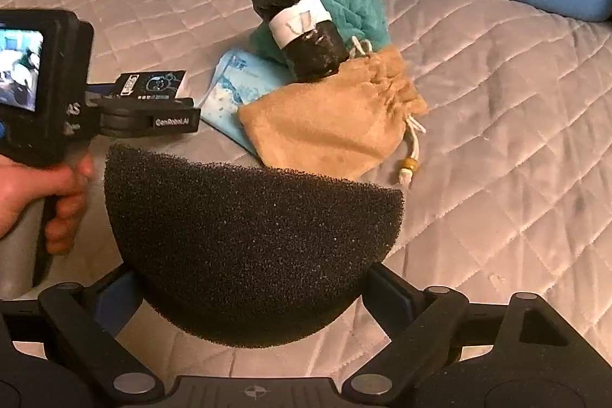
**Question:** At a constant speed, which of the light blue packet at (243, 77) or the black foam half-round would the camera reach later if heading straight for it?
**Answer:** the light blue packet

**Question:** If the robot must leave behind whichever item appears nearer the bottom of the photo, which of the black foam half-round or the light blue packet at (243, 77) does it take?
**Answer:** the light blue packet

